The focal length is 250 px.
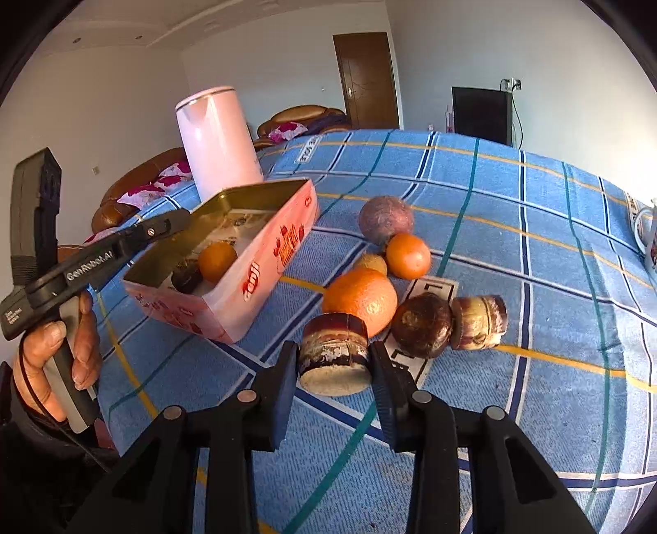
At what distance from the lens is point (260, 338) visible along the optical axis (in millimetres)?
173

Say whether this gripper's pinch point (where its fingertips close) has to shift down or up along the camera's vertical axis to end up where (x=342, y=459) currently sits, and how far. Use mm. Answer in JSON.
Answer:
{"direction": "down", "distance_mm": 52}

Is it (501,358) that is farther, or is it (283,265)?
(283,265)

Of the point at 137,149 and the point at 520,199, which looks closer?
the point at 520,199

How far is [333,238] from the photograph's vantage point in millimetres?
254

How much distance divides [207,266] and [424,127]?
11.561ft

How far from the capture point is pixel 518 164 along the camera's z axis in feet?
0.88

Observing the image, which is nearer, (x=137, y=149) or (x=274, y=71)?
(x=137, y=149)

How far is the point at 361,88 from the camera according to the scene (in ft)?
10.58

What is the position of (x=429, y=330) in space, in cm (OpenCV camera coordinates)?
(5.5, 2.6, 13.1)

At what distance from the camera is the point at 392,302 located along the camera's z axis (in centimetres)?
14.3

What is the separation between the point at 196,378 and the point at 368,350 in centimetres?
12.6

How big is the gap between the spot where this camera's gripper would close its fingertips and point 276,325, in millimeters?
64

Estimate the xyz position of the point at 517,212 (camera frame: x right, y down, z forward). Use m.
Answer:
(0.231, -0.087, 0.242)

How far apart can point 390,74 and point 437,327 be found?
15.135ft

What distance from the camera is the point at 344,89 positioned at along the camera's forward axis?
3.24 m

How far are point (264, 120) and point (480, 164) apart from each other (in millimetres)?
4255

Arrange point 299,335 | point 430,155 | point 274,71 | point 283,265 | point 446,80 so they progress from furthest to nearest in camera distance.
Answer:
point 274,71, point 446,80, point 430,155, point 283,265, point 299,335

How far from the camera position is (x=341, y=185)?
0.36m

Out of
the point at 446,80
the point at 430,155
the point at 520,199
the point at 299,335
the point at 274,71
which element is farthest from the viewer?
the point at 274,71

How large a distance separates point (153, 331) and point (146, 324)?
0.76 inches

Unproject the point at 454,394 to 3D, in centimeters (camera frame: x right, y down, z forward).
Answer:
(6.9, 6.3, 12.0)

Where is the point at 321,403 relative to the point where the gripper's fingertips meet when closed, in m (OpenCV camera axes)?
(-0.007, 0.031, 0.001)

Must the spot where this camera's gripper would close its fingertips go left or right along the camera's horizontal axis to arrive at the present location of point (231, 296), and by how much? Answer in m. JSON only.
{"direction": "left", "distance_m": 0.069}

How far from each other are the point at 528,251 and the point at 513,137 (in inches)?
60.75

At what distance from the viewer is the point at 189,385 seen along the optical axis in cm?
14.8

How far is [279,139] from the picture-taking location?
117.49 inches
